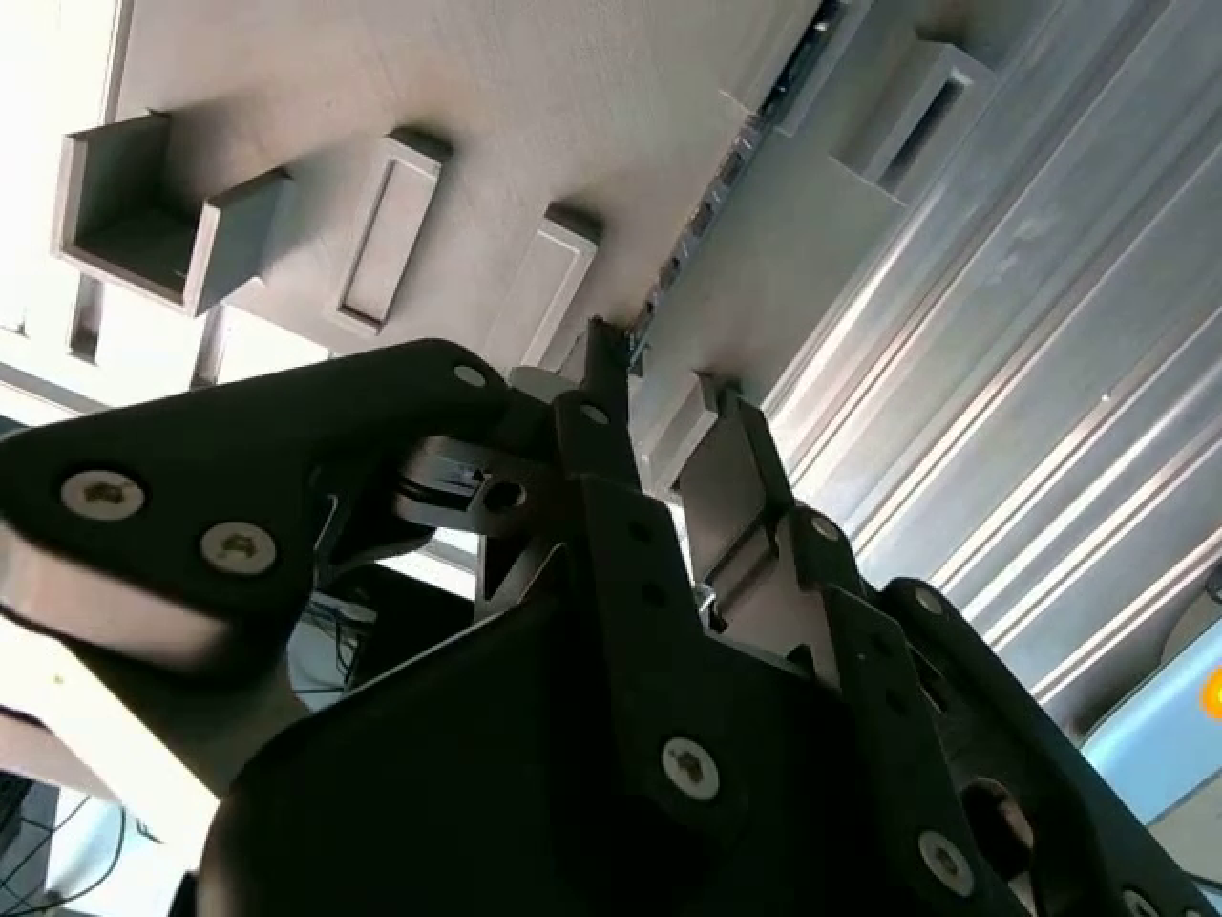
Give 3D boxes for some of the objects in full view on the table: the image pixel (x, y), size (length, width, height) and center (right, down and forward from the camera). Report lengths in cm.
gray rectangular metal block: [938, 92]; [3.4, 2.0, 2.7]; [7.7, -8.8, 19.4] cm
gray rectangular metal block: [115, 222]; [4.2, 3.6, 3.6]; [-11.6, -6.6, 20.0] cm

